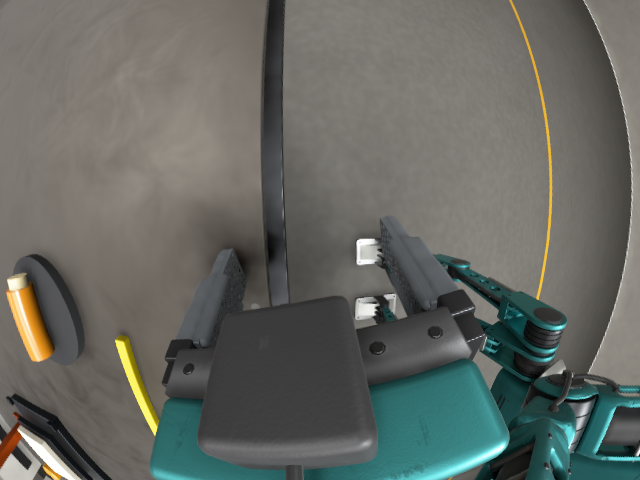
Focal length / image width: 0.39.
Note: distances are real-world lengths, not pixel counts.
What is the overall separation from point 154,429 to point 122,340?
0.12 m

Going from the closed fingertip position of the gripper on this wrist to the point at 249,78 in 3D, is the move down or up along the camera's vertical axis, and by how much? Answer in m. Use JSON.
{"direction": "up", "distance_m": 0.121}

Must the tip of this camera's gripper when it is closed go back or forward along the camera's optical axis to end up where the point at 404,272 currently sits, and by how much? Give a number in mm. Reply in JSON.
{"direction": "back", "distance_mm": 52}

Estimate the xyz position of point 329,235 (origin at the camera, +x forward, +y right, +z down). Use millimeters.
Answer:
(1053, 41, -19)

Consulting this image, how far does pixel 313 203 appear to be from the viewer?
40.04 inches

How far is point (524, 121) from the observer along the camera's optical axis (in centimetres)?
115.6

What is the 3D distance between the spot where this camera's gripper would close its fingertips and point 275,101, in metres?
0.12

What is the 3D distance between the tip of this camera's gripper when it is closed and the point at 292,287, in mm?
936

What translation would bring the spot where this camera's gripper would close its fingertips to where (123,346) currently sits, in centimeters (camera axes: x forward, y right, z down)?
(-1.1, -15.8, 8.2)

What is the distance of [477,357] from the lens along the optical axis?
1410 millimetres

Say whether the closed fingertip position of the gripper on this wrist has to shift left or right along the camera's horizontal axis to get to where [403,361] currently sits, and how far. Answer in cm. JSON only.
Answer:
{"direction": "right", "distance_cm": 2.9}

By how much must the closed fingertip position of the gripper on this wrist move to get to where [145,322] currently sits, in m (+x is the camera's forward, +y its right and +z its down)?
(0.001, -0.136, 0.060)

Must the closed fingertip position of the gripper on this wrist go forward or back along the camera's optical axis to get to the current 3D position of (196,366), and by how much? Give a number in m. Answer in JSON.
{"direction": "back", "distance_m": 0.091}

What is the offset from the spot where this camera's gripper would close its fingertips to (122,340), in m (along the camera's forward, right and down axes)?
(-0.010, -0.159, 0.077)

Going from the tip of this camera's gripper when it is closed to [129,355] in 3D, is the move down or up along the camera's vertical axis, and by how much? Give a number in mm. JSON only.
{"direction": "down", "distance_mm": 93}

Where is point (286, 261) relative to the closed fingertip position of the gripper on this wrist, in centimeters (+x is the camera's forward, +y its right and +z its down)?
(3.3, -1.9, 1.0)

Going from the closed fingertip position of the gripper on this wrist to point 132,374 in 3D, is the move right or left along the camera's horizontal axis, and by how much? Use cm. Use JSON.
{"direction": "left", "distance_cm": 16.1}

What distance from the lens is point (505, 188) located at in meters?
1.20
